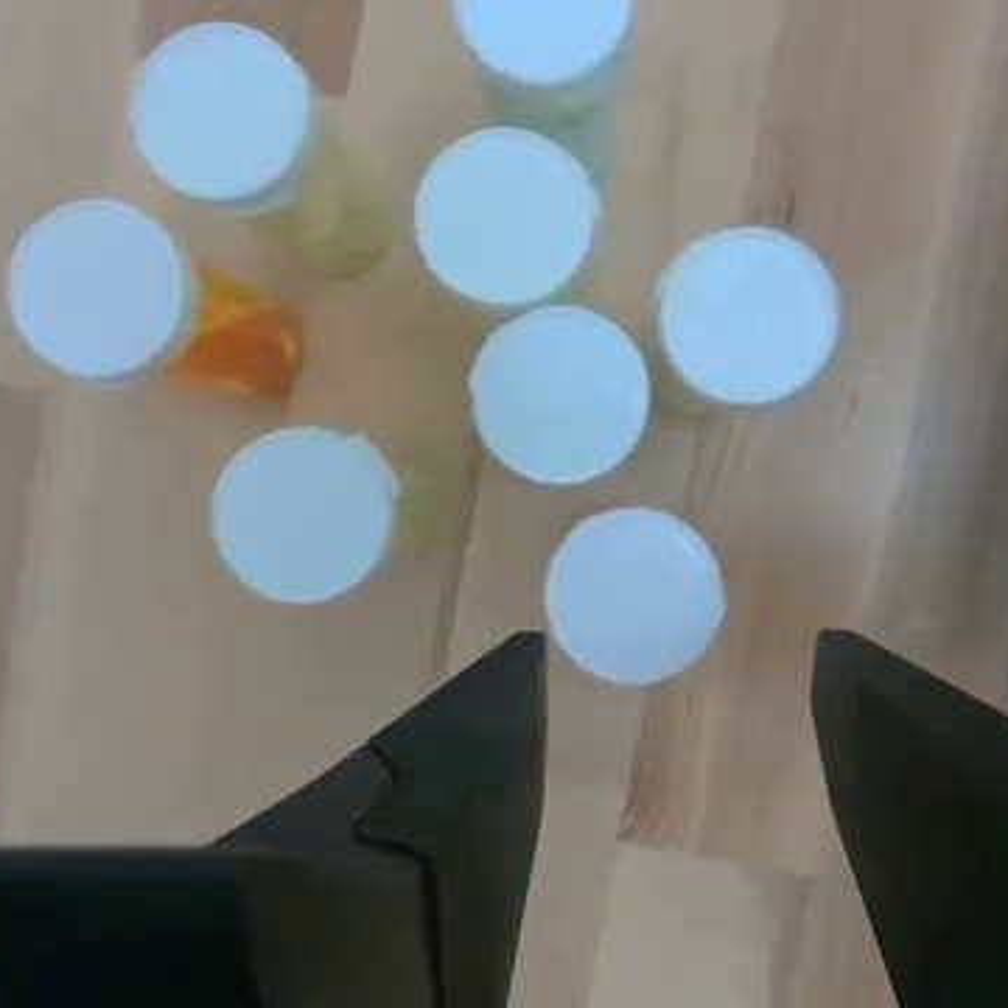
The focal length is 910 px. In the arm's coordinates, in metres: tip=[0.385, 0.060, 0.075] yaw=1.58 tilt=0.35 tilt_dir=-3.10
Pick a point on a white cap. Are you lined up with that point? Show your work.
White cap: at (634, 586)
Where the gripper would land: (675, 634)
Error right in the picture ≈ -0.006 m
Error up in the picture ≈ 0.007 m
Picture right, in the arm's axes = (cos(yaw), sin(yaw)) = (cos(1.58), sin(1.58)) = (-0.009, 1.000)
Picture up, in the arm's axes = (-sin(yaw), cos(yaw)) = (-1.000, -0.009)
Move = error right · picture right + error up · picture up = -0.006 · (-0.009, 1.000) + 0.007 · (-1.000, -0.009) = (-0.007, -0.006) m
New position = tip + move = (0.385, 0.060) + (-0.007, -0.006) = (0.378, 0.054) m
Length of the move = √((-0.007)² + (-0.006)²) = 0.009 m
Lined up (within 0.02 m)? 0.009 < 0.02, so yes
